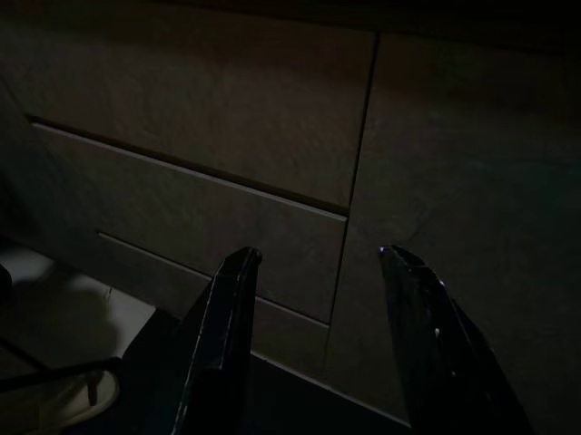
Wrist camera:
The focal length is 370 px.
Measure the straight-line distance from the spot at (543, 121) to the cabinet fronts at (227, 137). Round it. Reply in plain English. Answer: Measured point to point, the spot at (543, 121) and the cabinet fronts at (227, 137) are 27 centimetres apart.
Tell me the distance between the camera and the cabinet fronts at (227, 137). Round it. Reply in plain English. Answer: From where the picture was taken, the cabinet fronts at (227, 137) are about 38 centimetres away.
Compute the depth of the spot at (323, 102) in camera coordinates. Round it. Reply in plain English. Answer: The photo places the spot at (323, 102) at a depth of 31 centimetres.
The spot at (103, 290) is how far from the camera? Round it. Reply in plain English. Answer: The distance between the lens and the spot at (103, 290) is 93 centimetres.
Order the spot at (528, 241) and the spot at (543, 121) by distance to the camera: which is closest? Reply in plain English. Answer: Looking at the spot at (528, 241) and the spot at (543, 121), what sits nearer the lens is the spot at (543, 121).
